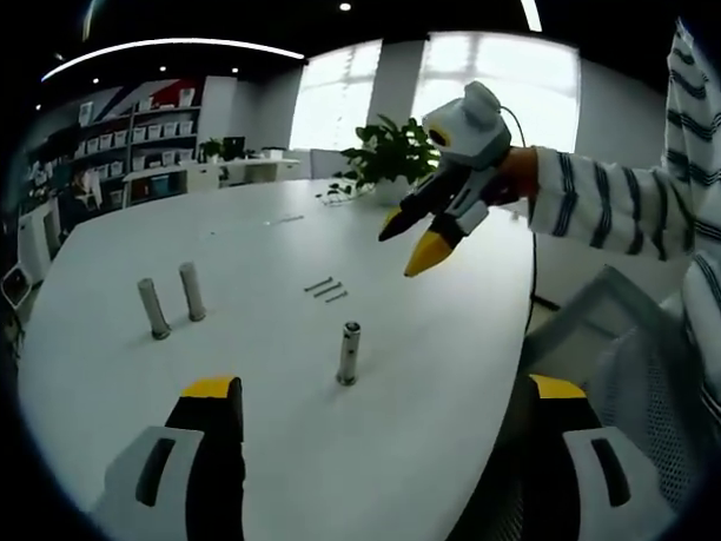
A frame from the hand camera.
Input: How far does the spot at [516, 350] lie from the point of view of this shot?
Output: 10.4 inches
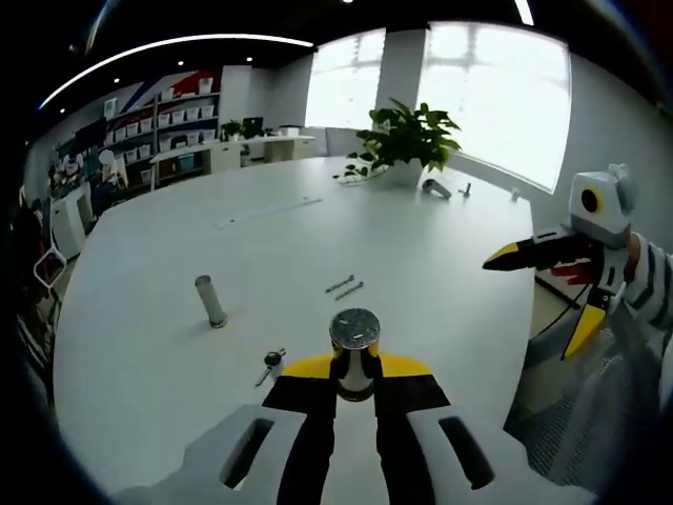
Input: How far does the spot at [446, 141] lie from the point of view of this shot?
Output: 26.9 inches
